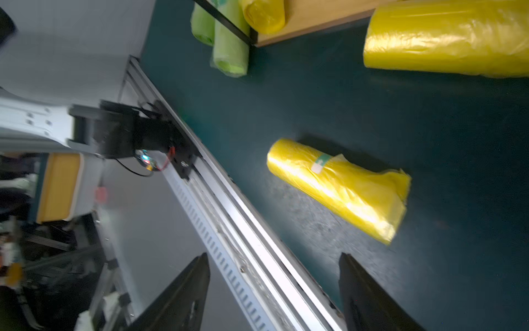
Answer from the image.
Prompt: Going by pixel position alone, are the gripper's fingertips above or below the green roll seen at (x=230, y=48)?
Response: below

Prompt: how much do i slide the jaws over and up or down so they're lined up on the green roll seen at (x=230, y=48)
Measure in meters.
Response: 0.060m left, 0.106m up

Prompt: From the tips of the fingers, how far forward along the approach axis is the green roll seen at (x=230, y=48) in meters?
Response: 0.254m

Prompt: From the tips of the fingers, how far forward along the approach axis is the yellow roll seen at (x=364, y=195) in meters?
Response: 0.074m

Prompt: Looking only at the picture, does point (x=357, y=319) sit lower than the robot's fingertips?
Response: yes

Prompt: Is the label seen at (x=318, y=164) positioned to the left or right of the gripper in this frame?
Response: right

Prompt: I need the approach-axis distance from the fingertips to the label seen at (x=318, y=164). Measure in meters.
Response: 0.111m

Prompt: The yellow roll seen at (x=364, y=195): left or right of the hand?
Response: right

